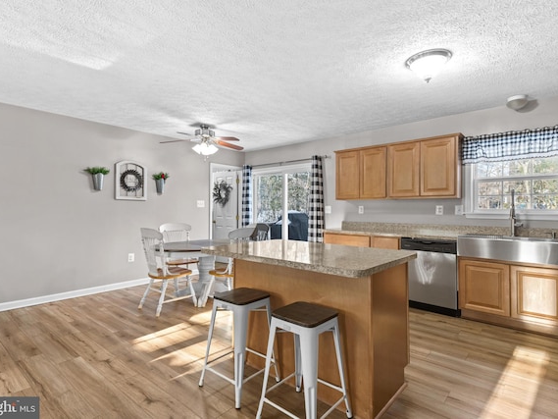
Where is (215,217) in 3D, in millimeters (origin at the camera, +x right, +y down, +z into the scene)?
(-1329, 164, 6759)

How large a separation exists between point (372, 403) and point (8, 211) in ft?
14.0

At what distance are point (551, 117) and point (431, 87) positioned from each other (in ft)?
4.64

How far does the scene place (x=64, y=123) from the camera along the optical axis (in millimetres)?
4158

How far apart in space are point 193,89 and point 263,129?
63.1 inches

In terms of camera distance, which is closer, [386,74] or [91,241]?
[386,74]

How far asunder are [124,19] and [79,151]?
9.24 feet

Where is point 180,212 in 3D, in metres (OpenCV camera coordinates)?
(-1.64, 0.05, 5.43)

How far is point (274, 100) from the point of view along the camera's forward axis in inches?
139

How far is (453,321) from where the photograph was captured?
3334 millimetres

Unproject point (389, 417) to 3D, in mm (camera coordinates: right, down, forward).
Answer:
(630, 1179, 1812)

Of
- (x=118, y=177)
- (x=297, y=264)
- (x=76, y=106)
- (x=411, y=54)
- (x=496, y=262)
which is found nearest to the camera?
(x=297, y=264)

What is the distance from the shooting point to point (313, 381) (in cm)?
159

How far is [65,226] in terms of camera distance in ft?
13.7

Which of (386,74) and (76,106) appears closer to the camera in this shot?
(386,74)

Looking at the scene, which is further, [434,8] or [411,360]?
[411,360]

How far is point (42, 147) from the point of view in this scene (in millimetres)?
3992

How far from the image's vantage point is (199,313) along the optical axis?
3.60 m

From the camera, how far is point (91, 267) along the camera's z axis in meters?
4.40

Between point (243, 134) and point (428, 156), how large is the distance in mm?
2684

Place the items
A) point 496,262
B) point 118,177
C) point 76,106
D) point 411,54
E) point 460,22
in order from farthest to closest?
point 118,177, point 76,106, point 496,262, point 411,54, point 460,22

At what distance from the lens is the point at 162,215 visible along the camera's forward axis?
5.16 meters

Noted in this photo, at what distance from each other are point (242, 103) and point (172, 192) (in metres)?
2.35
